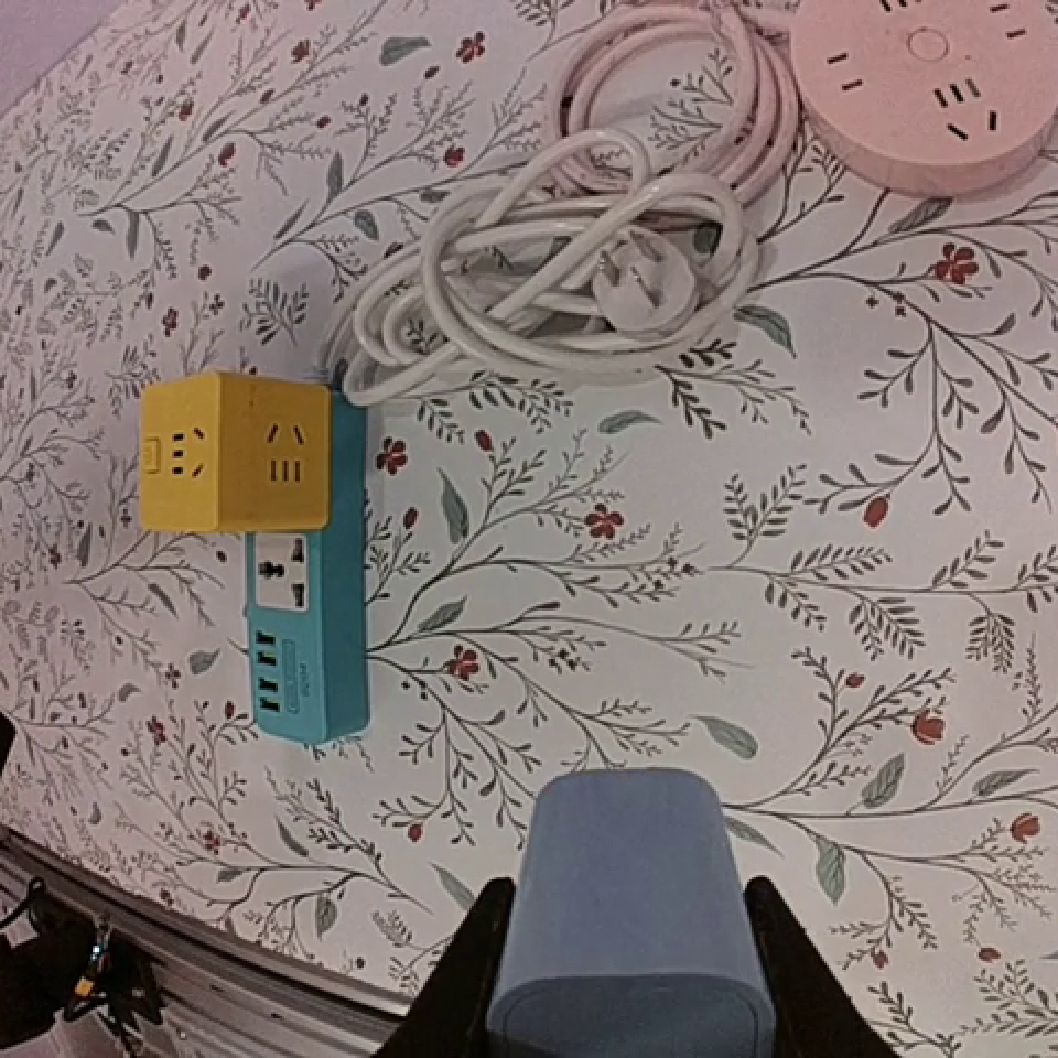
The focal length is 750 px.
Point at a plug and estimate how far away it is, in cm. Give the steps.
Location: (644, 281)
Edge pixels: (608, 318), (681, 254)
Size in the image = sqrt((681 - 608)**2 + (318 - 254)**2) = 97 px
Physical size ~ 3.2 cm
Depth = focal length * physical size / size in the image = 750 * 3.2 / 97 = 24.7 cm
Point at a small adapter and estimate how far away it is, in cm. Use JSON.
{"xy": [305, 616], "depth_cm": 30.6}
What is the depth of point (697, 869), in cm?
7.7
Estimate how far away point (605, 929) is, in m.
0.07
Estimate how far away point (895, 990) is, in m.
0.25
